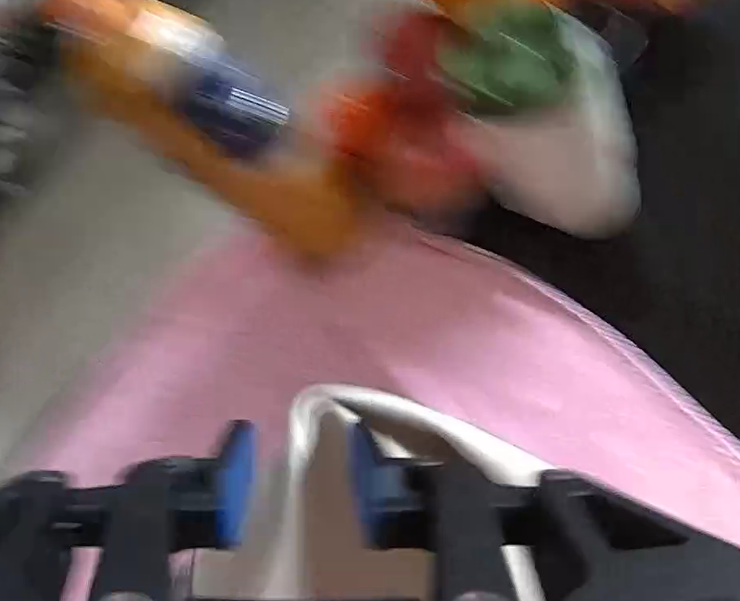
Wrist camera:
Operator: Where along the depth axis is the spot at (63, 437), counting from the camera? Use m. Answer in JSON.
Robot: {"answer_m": 0.59}
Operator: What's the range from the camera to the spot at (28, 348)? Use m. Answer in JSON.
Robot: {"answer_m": 1.55}
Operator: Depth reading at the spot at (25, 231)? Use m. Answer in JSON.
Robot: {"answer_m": 1.93}
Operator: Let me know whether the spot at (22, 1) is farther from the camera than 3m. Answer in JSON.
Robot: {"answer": false}
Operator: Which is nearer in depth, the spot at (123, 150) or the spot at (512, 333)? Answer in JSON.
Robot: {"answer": "spot at (512, 333)"}
